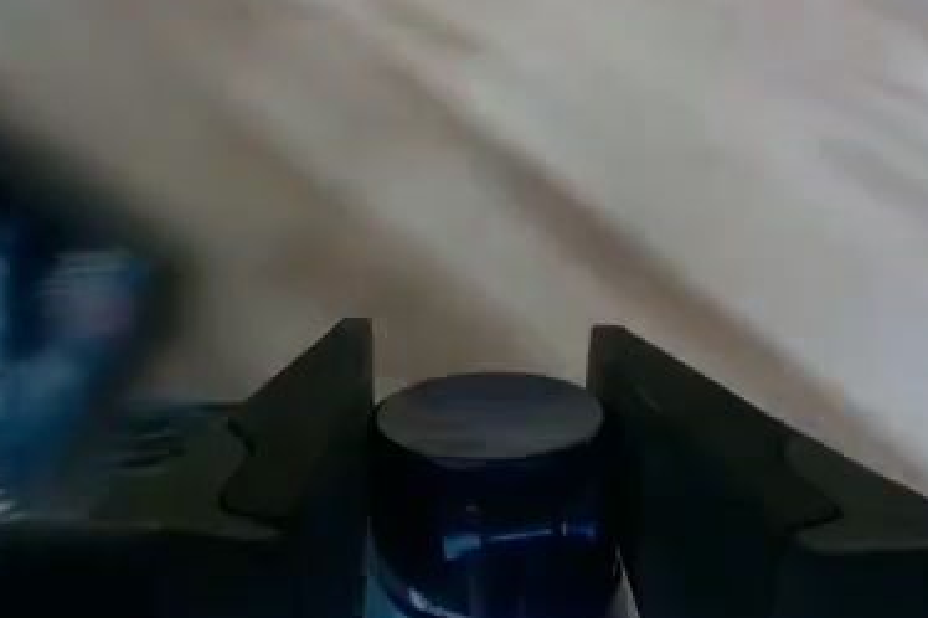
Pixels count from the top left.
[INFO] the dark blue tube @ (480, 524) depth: 0.08 m
